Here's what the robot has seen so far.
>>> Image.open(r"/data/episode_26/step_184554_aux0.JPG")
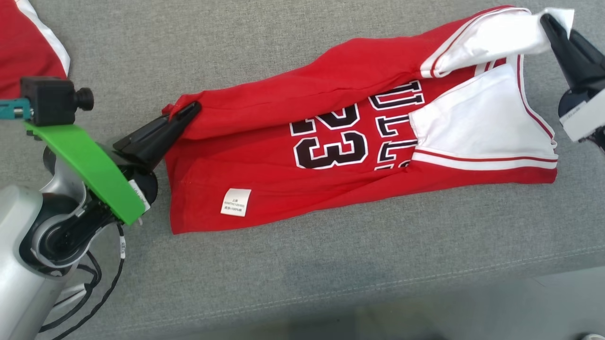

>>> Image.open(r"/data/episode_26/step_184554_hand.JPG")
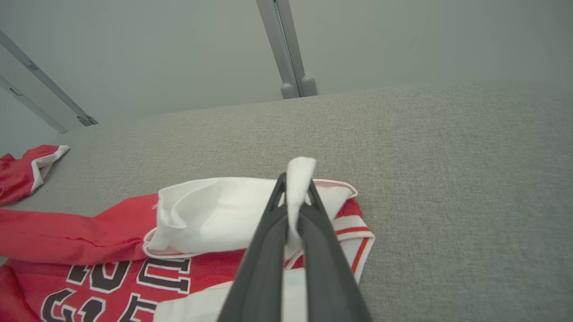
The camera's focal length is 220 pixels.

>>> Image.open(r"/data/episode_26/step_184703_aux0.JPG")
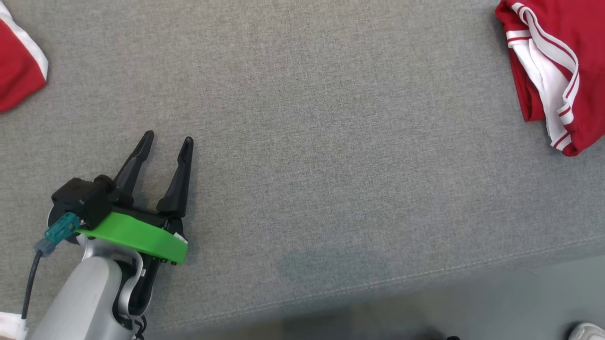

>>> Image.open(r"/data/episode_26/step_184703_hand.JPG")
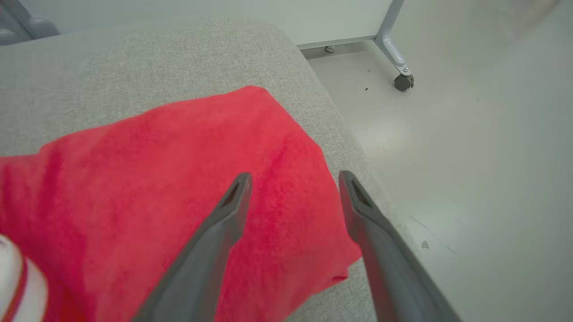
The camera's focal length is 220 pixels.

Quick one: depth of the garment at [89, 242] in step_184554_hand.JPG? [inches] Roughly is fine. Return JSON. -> {"answer_in": 8}
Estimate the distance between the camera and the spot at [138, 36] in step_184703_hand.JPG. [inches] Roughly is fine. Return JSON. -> {"answer_in": 9}
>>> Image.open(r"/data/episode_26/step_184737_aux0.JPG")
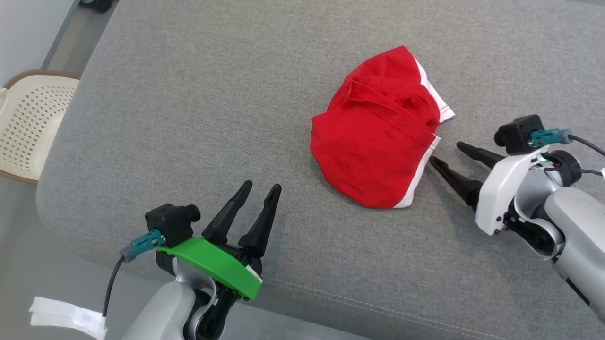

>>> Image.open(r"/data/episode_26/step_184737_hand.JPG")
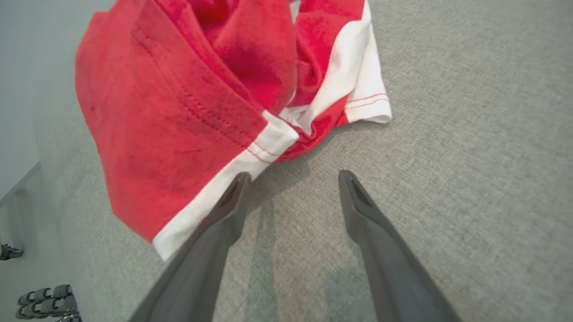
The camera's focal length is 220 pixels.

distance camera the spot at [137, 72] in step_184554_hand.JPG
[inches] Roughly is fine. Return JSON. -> {"answer_in": 28}
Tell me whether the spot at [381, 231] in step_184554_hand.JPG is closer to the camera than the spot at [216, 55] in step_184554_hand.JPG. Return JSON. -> {"answer": true}
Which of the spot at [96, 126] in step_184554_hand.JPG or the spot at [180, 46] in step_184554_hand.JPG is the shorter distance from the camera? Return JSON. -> {"answer": "spot at [96, 126] in step_184554_hand.JPG"}
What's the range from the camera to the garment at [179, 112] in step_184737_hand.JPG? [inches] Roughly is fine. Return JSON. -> {"answer_in": 3}
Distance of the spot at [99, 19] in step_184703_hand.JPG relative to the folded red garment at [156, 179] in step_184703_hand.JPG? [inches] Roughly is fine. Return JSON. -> {"answer_in": 21}
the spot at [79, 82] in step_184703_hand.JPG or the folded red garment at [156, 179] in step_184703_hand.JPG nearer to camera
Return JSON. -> {"answer": "folded red garment at [156, 179] in step_184703_hand.JPG"}
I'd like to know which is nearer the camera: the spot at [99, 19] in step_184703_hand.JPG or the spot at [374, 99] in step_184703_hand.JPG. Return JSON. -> {"answer": "spot at [99, 19] in step_184703_hand.JPG"}
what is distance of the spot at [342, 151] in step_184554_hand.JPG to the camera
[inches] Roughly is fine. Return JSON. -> {"answer_in": 9}
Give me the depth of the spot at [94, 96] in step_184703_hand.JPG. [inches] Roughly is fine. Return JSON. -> {"answer_in": 7}
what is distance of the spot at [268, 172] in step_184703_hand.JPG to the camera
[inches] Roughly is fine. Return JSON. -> {"answer_in": 6}
